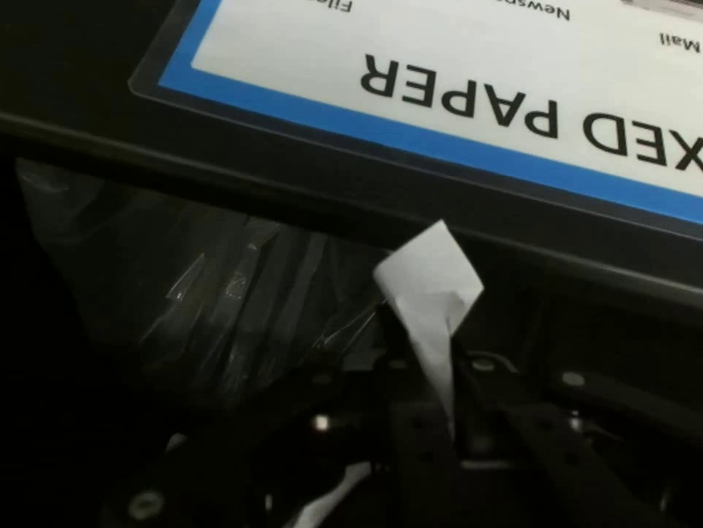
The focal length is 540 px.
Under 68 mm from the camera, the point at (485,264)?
nope

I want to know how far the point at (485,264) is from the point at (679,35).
about 137 mm

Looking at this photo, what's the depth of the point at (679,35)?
about 221 mm

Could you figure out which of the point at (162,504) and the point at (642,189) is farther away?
the point at (642,189)

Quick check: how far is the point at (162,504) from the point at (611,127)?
about 179 mm

